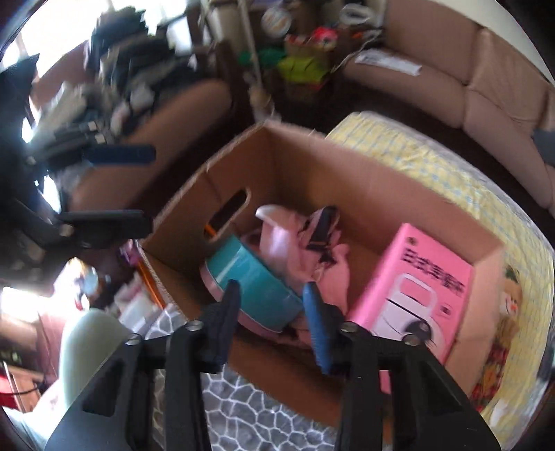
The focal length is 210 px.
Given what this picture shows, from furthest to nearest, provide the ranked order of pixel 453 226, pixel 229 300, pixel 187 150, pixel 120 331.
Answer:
pixel 187 150 → pixel 120 331 → pixel 453 226 → pixel 229 300

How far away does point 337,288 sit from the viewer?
230 mm

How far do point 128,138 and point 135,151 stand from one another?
1.896ft

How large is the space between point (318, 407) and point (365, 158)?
206mm

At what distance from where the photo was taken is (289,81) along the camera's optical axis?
1.064 metres

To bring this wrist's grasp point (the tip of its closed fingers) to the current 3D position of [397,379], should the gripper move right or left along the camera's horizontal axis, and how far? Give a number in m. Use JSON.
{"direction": "right", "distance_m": 0.043}

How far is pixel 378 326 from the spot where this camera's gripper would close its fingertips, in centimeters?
9.4

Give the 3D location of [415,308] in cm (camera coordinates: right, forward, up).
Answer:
(12.1, 14.2, -6.7)

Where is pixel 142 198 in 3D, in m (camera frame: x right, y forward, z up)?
(-0.433, 0.610, 0.106)

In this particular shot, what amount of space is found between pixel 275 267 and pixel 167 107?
0.666 meters

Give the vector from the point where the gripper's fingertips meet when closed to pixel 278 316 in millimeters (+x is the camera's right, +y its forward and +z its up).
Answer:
(4, 71, -50)

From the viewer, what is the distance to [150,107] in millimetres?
540

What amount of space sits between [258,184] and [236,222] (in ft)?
0.185

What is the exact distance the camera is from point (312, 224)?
26.7 centimetres

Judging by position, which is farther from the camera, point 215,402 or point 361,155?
point 215,402

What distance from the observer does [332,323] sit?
7.9 cm

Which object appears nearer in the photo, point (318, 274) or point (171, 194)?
point (318, 274)

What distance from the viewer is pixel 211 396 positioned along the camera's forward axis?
212mm

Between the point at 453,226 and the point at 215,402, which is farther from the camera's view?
the point at 215,402

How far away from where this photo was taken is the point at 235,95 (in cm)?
67.9

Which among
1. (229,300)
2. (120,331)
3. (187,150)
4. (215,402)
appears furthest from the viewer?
(187,150)

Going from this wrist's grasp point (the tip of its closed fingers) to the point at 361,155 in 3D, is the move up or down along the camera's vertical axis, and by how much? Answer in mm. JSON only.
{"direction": "up", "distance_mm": 105}

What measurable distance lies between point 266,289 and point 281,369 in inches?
2.96

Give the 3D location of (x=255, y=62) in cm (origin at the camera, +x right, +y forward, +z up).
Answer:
(-8.8, 87.1, 88.8)

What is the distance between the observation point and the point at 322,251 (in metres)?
0.258

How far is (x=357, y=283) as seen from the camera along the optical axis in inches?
10.20

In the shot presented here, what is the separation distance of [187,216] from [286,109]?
1.260 meters
